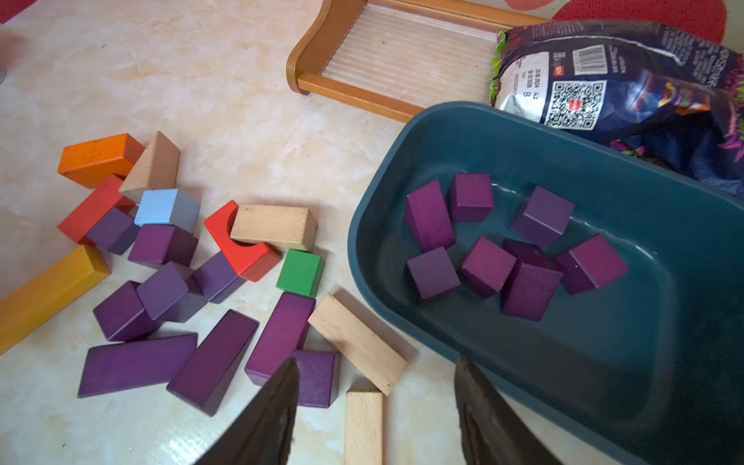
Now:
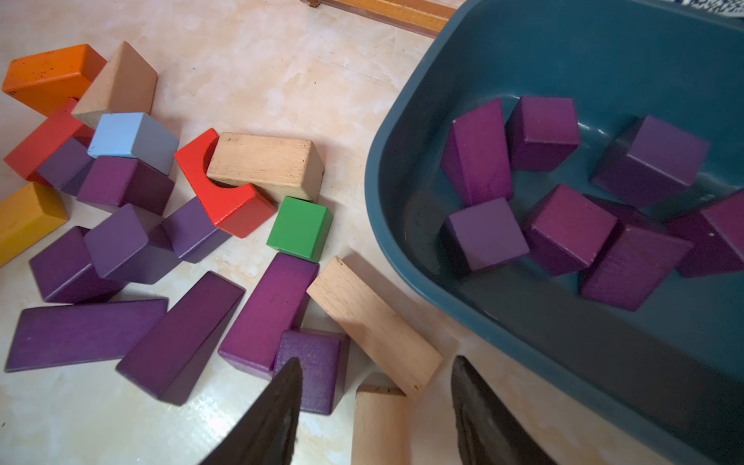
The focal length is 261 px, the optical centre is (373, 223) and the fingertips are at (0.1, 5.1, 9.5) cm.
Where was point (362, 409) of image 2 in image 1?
[351, 404]
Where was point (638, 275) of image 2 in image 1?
[535, 296]
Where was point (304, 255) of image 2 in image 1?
[304, 293]
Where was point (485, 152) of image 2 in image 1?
[431, 214]
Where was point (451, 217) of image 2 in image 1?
[408, 262]
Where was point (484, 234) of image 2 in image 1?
[431, 273]
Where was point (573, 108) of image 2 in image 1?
[489, 181]
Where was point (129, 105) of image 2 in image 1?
[163, 181]
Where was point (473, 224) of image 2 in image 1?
[423, 266]
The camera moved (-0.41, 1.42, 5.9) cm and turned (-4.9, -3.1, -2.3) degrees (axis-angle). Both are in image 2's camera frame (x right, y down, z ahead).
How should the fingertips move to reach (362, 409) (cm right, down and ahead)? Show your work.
In image 1: (351, 404)
Lens distortion: small
Corrected for the turn = (351, 404) rotated by (4.9, 3.1, 2.3) degrees = (360, 371)
Shift in y = 371 - 409 = -38 px
Pixels from centre = 371 - 223 = 148 px
Depth = (focal length * move down - pixels from centre * move ahead) / shift = (261 * 1.42 - 148 * 5.9) / (-38) = (370.62 - 873.2) / (-38) = -502.58 / (-38) = 13.2 cm
Right of the camera: about -0.6 cm
Down from the camera: about 8.8 cm
Offset = (right, down, depth) - fingertips = (-0.6, 8.8, 13.2) - (0.1, 5.1, 9.5) = (-0.7, 3.7, 3.7) cm
Is that point where the fingertips would close? no
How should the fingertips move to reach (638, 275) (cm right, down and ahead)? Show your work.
In image 1: (535, 296)
Lens distortion: small
Corrected for the turn = (535, 296) rotated by (4.9, 3.1, 2.3) degrees = (549, 281)
Shift in x = 549 - 638 = -89 px
Pixels from centre = 549 - 373 = 176 px
Depth = (focal length * move right - pixels from centre * move ahead) / shift = (261 * (-0.41) - 176 * 5.9) / (-89) = (-107.01 - 1038.4) / (-89) = -1145.41 / (-89) = 12.9 cm
Right of the camera: about 13.1 cm
Down from the camera: about 2.4 cm
Offset = (right, down, depth) - fingertips = (13.1, 2.4, 12.9) - (0.1, 5.1, 9.5) = (13.0, -2.7, 3.4) cm
Is that point where the fingertips would close? no
